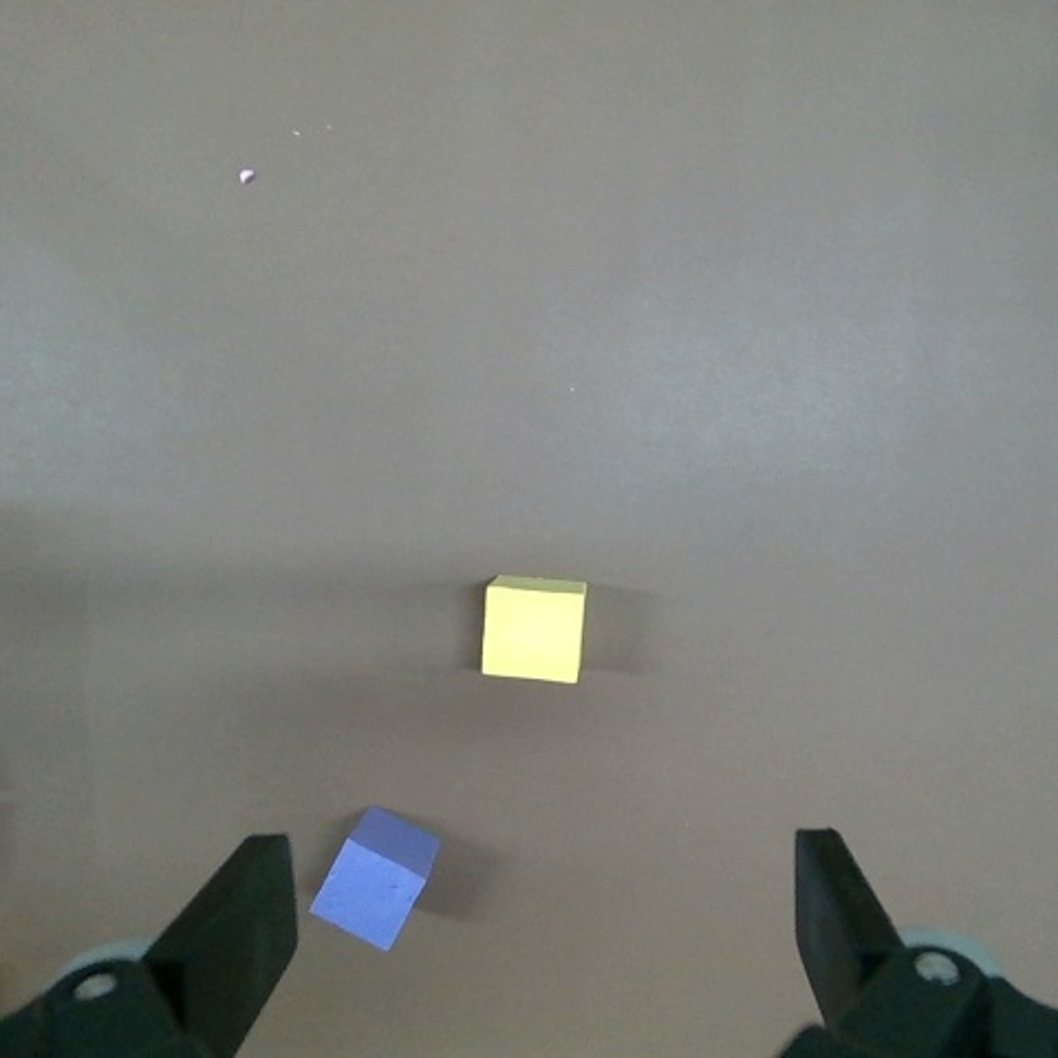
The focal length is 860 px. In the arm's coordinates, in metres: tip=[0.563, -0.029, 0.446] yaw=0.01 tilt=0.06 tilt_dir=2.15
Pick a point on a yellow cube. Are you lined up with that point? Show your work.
Yellow cube: at (532, 611)
Spot straight below the gripper: (601, 573)
Offset right in the image ≈ -0.043 m
Offset up in the image ≈ -0.018 m
Image right, in the arm's axes = (cos(yaw), sin(yaw)) = (cos(0.01), sin(0.01)) = (1.000, 0.010)
Image up, in the arm's axes = (-sin(yaw), cos(yaw)) = (-0.010, 1.000)
Move = offset right * image right + offset up * image up = -0.043 * (1.000, 0.010) + (-0.018) * (-0.010, 1.000) = (-0.043, -0.018) m
Goal = tip + move = (0.563, -0.029) + (-0.043, -0.018) = (0.520, -0.047) m
Length of the move = sqrt((-0.043)^2 + (-0.018)^2) = 0.047 m
Lined up (within 0.02 m)? 0.047 >= 0.02, so no
